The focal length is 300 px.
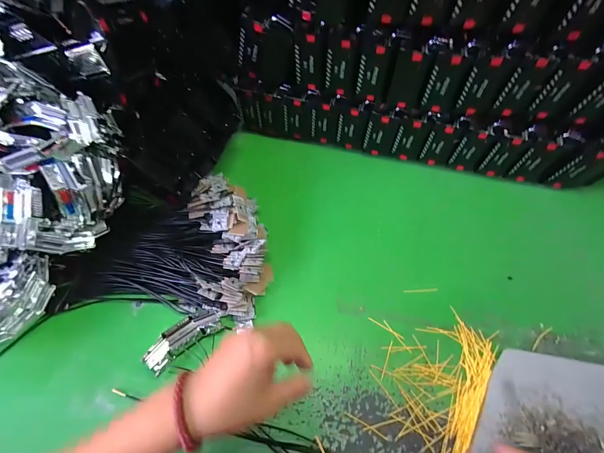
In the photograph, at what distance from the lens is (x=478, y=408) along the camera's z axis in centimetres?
35.8

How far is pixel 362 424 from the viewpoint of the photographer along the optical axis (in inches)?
13.85

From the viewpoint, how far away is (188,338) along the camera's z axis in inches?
15.54

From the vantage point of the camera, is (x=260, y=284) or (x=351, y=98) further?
(x=351, y=98)

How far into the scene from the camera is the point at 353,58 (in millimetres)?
485

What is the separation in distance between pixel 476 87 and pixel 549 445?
48.4cm

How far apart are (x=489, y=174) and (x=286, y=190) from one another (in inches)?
16.03

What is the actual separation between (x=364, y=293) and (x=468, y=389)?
0.171 m

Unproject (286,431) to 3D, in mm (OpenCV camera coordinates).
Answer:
(-18, 235, 345)

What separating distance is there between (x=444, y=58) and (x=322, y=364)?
1.543 ft

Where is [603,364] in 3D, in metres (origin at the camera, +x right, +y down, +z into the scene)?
(0.399, 0.183, 0.399)

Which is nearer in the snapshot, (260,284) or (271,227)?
(260,284)

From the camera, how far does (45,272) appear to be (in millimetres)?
410

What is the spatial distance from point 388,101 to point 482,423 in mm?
485

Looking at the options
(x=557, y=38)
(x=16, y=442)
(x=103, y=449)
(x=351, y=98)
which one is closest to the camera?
(x=103, y=449)

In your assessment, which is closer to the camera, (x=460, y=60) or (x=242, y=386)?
(x=242, y=386)

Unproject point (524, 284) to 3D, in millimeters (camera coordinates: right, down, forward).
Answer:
(350, 92, 475)

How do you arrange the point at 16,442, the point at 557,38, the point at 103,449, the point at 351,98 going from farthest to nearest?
the point at 351,98 → the point at 557,38 → the point at 16,442 → the point at 103,449

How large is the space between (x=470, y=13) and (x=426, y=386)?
0.489 metres

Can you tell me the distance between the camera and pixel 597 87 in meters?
0.447

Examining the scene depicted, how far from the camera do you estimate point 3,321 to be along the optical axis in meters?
0.377

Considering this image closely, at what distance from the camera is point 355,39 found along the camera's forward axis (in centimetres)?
46.9

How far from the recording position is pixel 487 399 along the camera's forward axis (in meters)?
0.364
